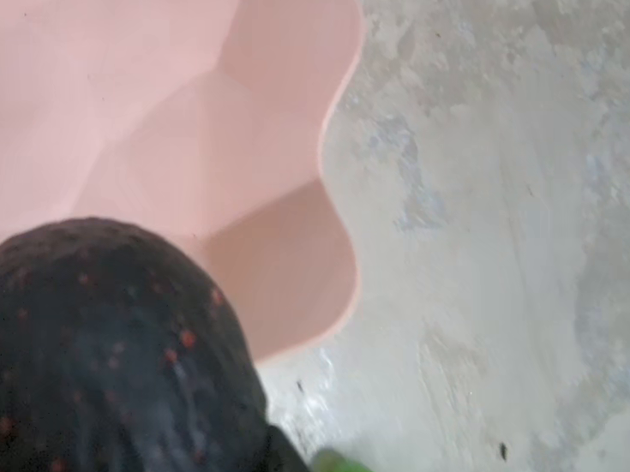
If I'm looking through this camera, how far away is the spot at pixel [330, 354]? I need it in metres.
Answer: ~0.29 m
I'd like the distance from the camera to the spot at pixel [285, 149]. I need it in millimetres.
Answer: ~233 mm
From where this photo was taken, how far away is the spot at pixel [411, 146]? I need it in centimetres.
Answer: ~32 cm
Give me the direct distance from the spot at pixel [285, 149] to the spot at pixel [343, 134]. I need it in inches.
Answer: ~3 in
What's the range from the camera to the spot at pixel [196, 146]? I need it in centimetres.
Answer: ~24 cm
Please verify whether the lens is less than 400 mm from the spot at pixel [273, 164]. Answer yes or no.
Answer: yes
